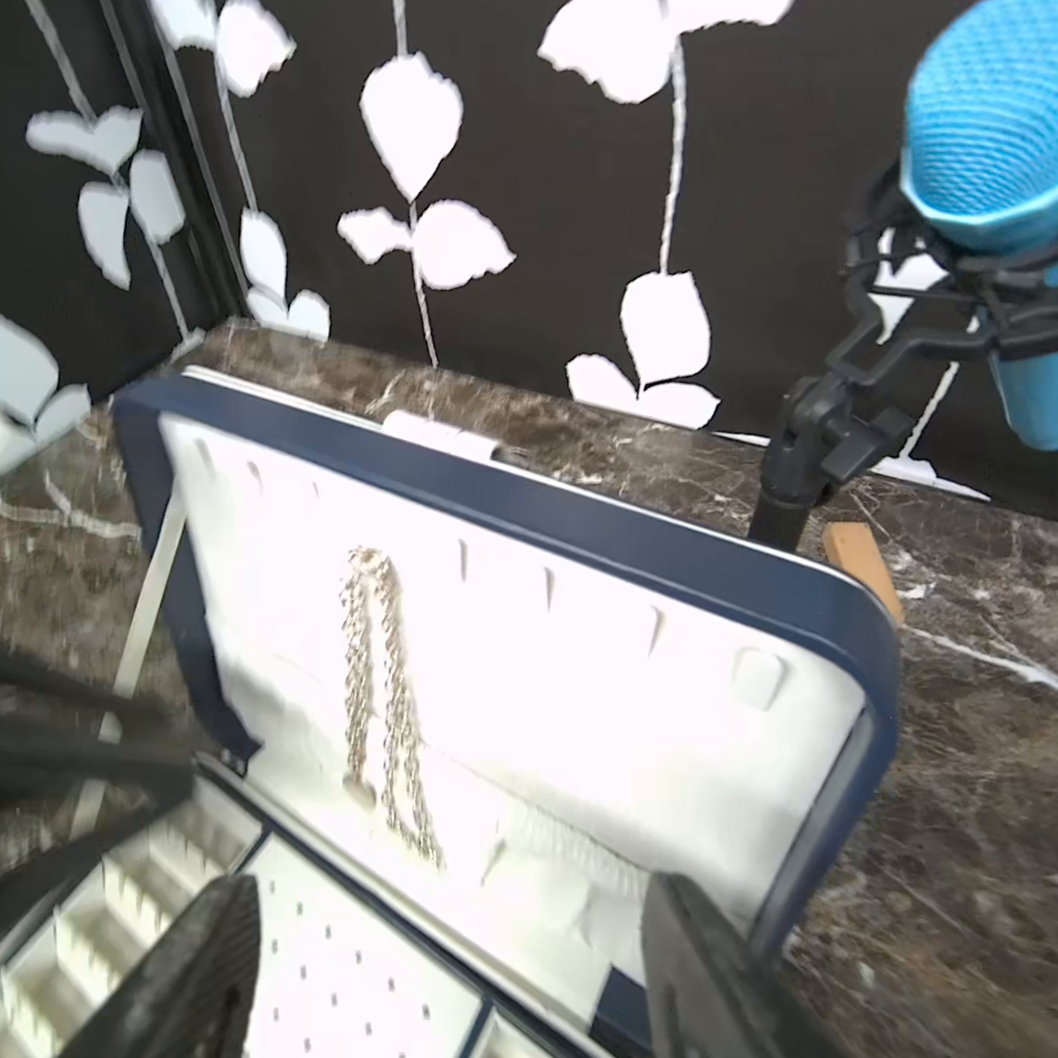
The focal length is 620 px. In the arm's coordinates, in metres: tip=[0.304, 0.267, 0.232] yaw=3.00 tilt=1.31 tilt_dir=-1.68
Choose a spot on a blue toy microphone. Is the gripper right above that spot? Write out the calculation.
Blue toy microphone: pixel (1027, 92)
Where the gripper would land: below the image
Gap right in the image ≈ 0.148 m
Gap up in the image ≈ 0.142 m
Image right, in the arm's axes = (cos(yaw), sin(yaw)) = (cos(3.00), sin(3.00)) = (-0.990, 0.141)
Image up, in the arm's axes = (-sin(yaw), cos(yaw)) = (-0.141, -0.990)
Move = gap right · image right + gap up · image up = 0.148 · (-0.990, 0.141) + 0.142 · (-0.141, -0.990) = (-0.167, -0.120) m
Target = tip + move = (0.304, 0.267) + (-0.167, -0.120) = (0.137, 0.147) m
Length of the move = √((-0.167)² + (-0.120)²) = 0.206 m
Lined up (within 0.02 m)? 0.206 ≥ 0.02, so no
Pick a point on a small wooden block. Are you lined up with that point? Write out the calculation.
Small wooden block: pixel (849, 539)
Where the gripper would land: below the image
Gap right in the image ≈ 0.235 m
Gap up in the image ≈ 0.266 m
Image right, in the arm's axes = (cos(yaw), sin(yaw)) = (cos(3.00), sin(3.00)) = (-0.990, 0.141)
Image up, in the arm's axes = (-sin(yaw), cos(yaw)) = (-0.141, -0.990)
Move = gap right · image right + gap up · image up = 0.235 · (-0.990, 0.141) + 0.266 · (-0.141, -0.990) = (-0.270, -0.230) m
Target = tip + move = (0.304, 0.267) + (-0.270, -0.230) = (0.034, 0.037) m
Length of the move = √((-0.270)² + (-0.230)²) = 0.355 m
Lined up (within 0.02 m)? 0.355 ≥ 0.02, so no
